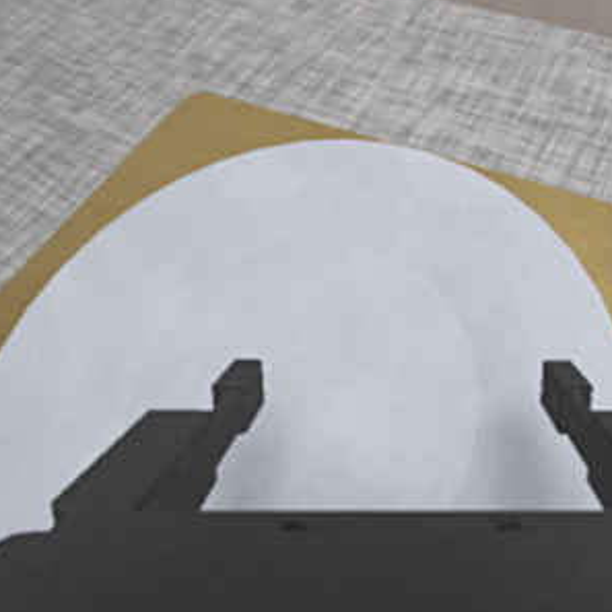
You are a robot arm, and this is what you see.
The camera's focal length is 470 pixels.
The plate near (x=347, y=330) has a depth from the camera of 8.6 inches.
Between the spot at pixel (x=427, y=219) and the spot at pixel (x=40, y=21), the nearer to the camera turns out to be the spot at pixel (x=427, y=219).
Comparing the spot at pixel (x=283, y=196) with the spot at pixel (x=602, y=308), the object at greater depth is the spot at pixel (x=283, y=196).
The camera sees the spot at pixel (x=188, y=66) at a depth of 13.9 inches.
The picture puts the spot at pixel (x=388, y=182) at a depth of 9.3 inches.
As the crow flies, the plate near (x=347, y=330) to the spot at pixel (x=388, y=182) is 3.2 inches.
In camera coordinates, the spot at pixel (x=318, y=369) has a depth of 8.5 inches.
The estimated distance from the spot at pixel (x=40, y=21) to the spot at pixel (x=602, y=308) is 19.0 inches.
